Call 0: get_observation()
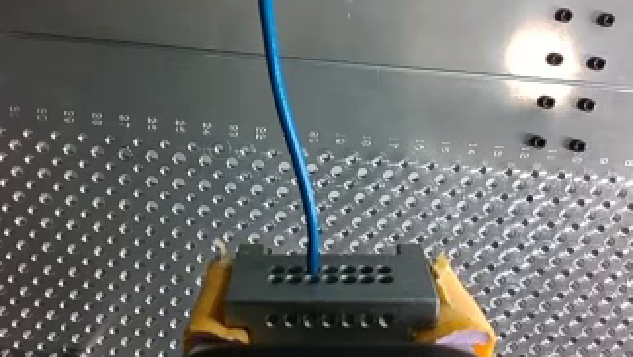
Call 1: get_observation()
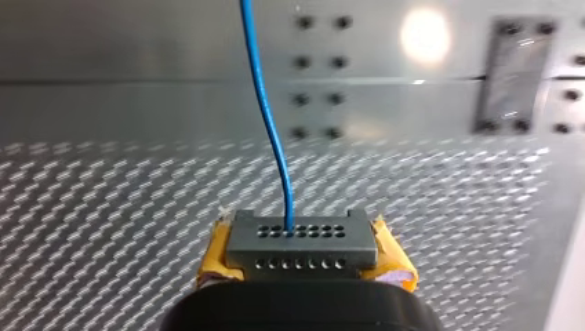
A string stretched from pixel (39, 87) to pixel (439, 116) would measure 13.4 inches.
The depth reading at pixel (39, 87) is 13.5 inches.
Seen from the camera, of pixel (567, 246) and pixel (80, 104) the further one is pixel (567, 246).
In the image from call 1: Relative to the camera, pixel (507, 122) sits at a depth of 14.7 inches.
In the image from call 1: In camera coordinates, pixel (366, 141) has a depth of 14.8 inches.
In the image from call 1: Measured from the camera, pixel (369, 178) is 15.4 inches away.
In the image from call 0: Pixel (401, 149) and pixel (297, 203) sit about 3.5 inches from each other.
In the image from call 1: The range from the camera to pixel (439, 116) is 14.6 inches.
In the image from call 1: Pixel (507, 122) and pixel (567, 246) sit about 6.4 inches from each other.
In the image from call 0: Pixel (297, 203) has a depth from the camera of 17.9 inches.
